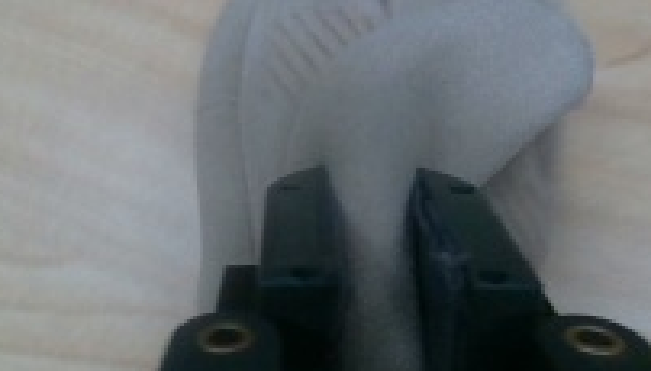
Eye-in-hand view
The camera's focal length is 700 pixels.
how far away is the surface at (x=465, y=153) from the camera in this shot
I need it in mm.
Estimated at 117 mm.
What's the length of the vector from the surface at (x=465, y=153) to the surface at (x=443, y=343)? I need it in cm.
Close to 4.4 cm.
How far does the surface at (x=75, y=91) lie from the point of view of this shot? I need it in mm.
Somewhere near 166 mm.
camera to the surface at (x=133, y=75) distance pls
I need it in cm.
Roughly 16.8 cm from the viewpoint.
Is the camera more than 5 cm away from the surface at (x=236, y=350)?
yes
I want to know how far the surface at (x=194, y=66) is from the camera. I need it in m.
The depth is 0.169 m.
